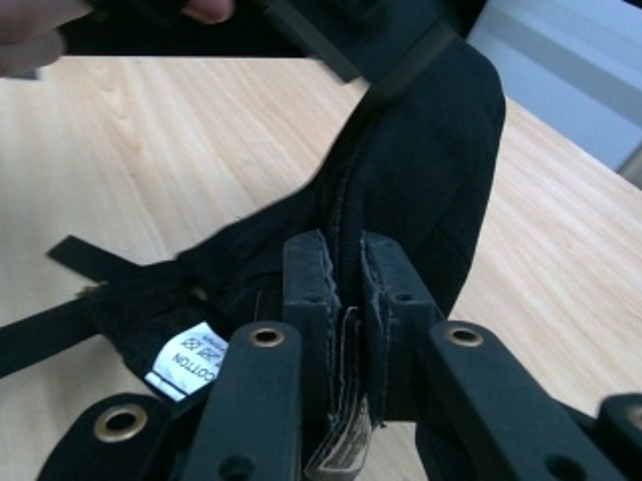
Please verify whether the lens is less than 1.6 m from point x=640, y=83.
yes
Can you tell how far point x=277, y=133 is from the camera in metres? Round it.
0.35 m
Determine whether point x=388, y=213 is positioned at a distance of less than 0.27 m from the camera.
yes
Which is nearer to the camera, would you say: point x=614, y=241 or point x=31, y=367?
point x=31, y=367
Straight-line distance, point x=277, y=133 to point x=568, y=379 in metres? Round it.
0.26 m
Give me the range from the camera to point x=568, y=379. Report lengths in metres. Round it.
0.25 m
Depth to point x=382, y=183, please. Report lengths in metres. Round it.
0.13 m
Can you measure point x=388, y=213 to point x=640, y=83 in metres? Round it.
1.41 m
